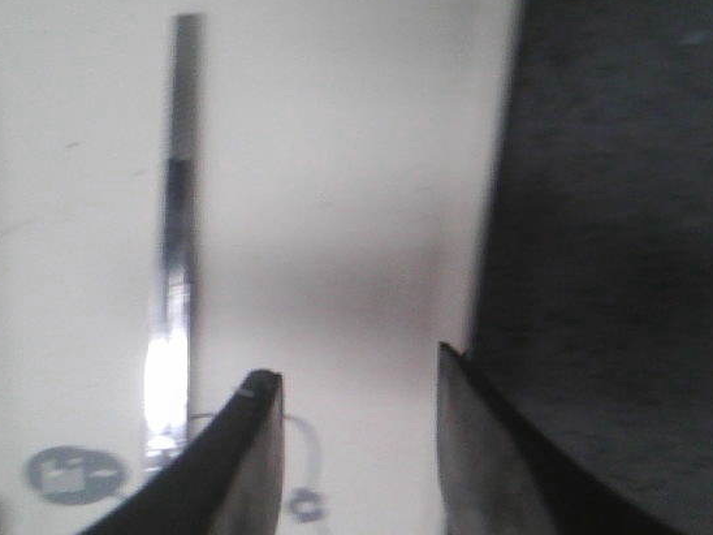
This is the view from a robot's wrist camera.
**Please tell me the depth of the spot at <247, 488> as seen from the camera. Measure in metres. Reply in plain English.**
The spot at <247, 488> is at a depth of 0.084 m.

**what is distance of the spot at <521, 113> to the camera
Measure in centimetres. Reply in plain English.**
Relative to the camera, the spot at <521, 113> sits at a depth of 18.1 cm.

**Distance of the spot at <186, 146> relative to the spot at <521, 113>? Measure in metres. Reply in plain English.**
The distance from the spot at <521, 113> to the spot at <186, 146> is 0.096 m.

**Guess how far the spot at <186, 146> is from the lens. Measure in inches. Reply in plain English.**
The distance from the camera to the spot at <186, 146> is 7.2 in.

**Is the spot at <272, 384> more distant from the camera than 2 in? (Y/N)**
Y

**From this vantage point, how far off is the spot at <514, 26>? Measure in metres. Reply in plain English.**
The spot at <514, 26> has a depth from the camera of 0.178 m.

